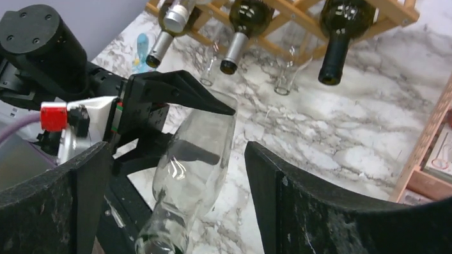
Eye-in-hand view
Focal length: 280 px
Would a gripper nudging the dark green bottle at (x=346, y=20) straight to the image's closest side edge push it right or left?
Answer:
right
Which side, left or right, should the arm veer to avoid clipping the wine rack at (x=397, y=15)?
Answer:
left
